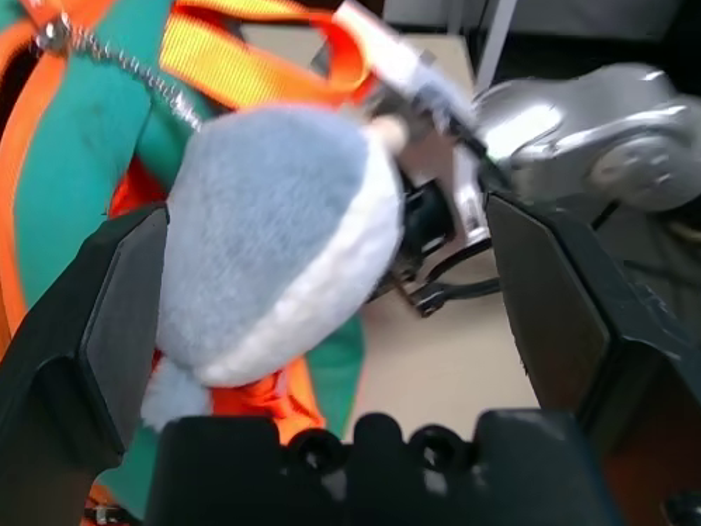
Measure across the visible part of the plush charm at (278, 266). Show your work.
Physical size ≈ 7.3 cm
Edge pixels: (266, 377), (297, 105)
Size in the image = sqrt((297 - 266)^2 + (377 - 105)^2) = 274 px
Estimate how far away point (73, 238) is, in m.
0.134
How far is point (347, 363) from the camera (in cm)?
26.8
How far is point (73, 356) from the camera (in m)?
0.075
